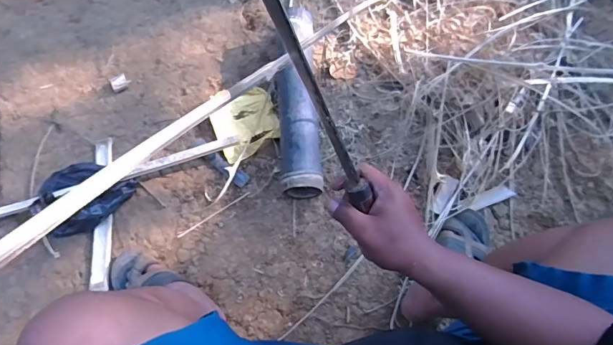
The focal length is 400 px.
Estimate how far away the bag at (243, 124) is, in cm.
99.7
